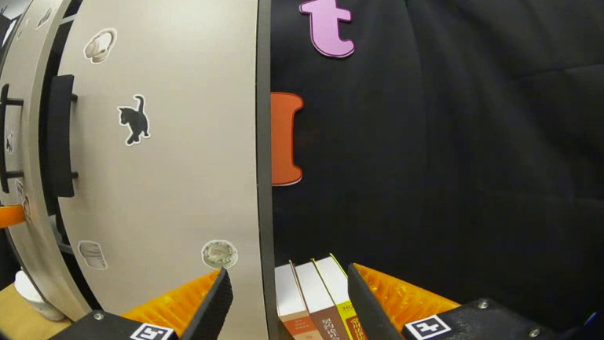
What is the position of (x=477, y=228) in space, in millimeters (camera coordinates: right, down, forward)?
(591, 232, 676)

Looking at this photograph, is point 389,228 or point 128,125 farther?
point 389,228

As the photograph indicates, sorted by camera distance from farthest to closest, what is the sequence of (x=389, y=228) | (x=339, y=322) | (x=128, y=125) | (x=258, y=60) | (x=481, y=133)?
(x=389, y=228), (x=481, y=133), (x=339, y=322), (x=258, y=60), (x=128, y=125)

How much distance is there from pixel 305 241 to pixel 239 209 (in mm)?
555

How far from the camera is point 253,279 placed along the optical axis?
0.296 metres

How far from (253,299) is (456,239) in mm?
765

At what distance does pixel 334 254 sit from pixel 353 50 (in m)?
0.795

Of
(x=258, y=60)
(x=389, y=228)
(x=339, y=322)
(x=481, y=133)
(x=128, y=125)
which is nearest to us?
(x=128, y=125)

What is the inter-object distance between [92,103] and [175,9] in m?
0.159

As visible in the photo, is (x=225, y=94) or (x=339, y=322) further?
(x=339, y=322)

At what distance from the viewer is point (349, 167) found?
788 millimetres

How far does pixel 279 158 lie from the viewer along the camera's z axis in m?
0.729

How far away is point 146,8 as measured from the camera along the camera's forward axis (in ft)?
0.646

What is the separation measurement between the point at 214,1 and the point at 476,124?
2.721 feet

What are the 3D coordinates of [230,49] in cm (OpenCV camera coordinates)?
(-8.0, -15.6, 24.6)

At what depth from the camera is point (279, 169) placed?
0.734m

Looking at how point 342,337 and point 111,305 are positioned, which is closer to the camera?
point 111,305

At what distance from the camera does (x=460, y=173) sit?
2.462 ft

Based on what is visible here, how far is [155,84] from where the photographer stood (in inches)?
8.61

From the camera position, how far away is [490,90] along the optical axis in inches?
24.00

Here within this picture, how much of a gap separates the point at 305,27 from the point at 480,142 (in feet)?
2.380

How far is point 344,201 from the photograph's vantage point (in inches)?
31.36

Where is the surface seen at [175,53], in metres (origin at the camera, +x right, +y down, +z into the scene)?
(-0.138, -0.143, 0.222)
